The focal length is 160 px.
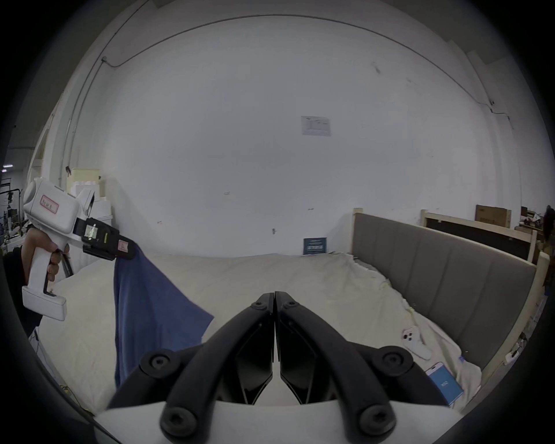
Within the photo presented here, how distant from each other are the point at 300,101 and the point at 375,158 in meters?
0.75

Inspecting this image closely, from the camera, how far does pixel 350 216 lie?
1.19 meters

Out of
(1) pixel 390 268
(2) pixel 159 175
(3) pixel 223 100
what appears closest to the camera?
(1) pixel 390 268

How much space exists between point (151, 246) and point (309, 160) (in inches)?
61.08

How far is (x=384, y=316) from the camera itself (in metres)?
0.43

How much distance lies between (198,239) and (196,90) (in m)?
1.31

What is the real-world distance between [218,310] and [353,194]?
45.77 inches

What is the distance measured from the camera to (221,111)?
1.06m

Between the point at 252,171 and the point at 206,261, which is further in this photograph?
the point at 252,171

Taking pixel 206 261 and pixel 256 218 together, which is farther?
pixel 256 218

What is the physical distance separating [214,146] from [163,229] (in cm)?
81.3

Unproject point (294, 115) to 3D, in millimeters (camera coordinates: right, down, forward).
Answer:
(126, -814, 1078)

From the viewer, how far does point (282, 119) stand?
42.61 inches

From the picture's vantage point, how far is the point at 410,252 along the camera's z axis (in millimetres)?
510

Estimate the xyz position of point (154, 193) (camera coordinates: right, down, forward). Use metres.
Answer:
(-1.066, -0.250, 1.149)

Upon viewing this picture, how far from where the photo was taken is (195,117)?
1.06 m

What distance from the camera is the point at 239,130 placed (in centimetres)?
109.1

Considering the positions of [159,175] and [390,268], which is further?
[159,175]

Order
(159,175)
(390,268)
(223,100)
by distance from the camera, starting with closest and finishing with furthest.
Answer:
(390,268)
(223,100)
(159,175)

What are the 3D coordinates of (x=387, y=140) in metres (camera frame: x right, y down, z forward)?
(0.945, -0.704, 1.101)

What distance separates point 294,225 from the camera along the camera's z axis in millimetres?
1199

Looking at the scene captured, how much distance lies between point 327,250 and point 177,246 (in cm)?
123.2

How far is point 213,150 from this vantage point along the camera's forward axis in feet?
3.64
